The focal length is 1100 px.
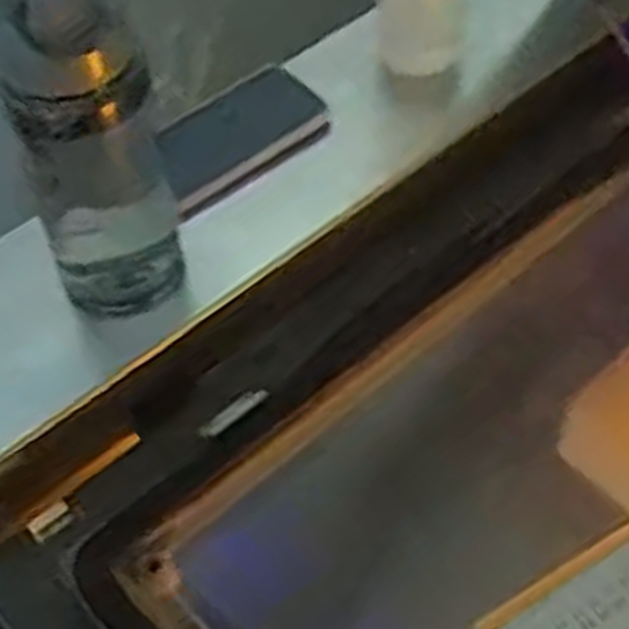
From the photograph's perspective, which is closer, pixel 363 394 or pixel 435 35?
pixel 363 394

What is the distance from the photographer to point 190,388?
76.6 cm

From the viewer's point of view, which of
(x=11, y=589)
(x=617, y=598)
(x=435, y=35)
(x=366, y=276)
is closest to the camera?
(x=617, y=598)

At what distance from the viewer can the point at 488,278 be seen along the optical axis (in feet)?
2.673

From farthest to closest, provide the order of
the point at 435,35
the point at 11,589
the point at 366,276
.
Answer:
the point at 435,35 → the point at 366,276 → the point at 11,589

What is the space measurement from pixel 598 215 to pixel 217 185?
294mm

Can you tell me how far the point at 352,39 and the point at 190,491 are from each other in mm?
397

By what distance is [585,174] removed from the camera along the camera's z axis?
864 mm

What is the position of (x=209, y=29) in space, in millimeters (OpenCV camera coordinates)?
(-84, -229, 882)

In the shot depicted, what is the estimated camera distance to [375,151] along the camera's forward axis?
84.2 centimetres

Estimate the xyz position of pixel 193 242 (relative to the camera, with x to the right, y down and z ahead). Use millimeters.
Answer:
(-83, -50, 760)

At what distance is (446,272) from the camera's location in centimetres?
81.6

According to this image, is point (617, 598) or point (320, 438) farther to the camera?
point (320, 438)

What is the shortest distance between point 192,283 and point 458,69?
299 millimetres

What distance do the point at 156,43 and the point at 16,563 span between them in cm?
41.8

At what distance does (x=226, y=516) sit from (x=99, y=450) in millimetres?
101

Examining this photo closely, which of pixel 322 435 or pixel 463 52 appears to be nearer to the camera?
pixel 322 435

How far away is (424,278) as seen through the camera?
0.811 m

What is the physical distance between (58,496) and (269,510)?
5.47 inches

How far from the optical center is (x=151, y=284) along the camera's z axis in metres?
0.746

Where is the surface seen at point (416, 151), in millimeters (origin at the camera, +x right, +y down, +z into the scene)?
(79, -127, 850)

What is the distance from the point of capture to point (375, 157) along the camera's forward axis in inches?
32.95

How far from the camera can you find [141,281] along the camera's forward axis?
2.451 ft
